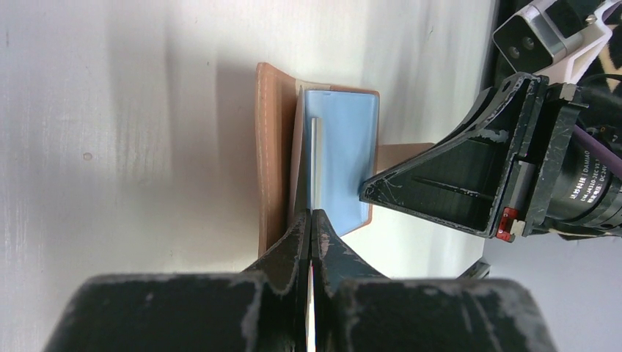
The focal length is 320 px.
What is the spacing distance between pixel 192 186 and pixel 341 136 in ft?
0.328

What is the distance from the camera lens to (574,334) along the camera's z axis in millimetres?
599

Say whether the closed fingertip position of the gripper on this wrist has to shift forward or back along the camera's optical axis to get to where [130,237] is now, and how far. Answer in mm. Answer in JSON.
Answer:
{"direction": "back", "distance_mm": 25}

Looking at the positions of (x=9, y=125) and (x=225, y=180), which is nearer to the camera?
(x=9, y=125)

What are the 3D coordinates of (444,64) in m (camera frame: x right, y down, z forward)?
(0.137, -0.120, 0.336)

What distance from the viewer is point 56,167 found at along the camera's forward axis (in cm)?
10.4

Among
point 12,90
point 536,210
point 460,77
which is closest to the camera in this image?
point 12,90

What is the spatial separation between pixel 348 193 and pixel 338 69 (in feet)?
0.273

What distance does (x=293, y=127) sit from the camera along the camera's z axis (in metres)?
0.171

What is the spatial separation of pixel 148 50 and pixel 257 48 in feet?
0.172

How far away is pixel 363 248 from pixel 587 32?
0.688 feet

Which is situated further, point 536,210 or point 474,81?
point 474,81

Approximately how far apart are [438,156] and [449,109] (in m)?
0.194

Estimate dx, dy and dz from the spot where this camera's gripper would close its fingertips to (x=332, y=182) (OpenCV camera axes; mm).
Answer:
(13, -15, 54)

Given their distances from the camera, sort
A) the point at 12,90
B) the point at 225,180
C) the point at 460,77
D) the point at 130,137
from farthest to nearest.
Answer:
the point at 460,77 > the point at 225,180 > the point at 130,137 > the point at 12,90

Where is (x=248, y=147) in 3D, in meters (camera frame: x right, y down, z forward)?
(-0.034, -0.015, 0.161)

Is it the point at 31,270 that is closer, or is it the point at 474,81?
the point at 31,270

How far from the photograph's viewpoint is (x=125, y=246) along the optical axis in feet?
0.405

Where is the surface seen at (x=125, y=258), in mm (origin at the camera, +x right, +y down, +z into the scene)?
(-75, 32, 124)

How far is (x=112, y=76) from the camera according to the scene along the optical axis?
0.112 metres

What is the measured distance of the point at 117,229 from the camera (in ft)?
0.394

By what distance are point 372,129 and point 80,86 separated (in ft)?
0.569

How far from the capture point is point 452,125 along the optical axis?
38.1 centimetres

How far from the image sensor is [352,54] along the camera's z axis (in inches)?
8.44

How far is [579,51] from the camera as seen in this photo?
200 millimetres

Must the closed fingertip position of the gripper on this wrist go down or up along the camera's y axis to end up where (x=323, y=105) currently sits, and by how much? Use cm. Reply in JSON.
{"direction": "up", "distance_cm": 6.0}

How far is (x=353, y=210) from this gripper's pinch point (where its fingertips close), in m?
0.083
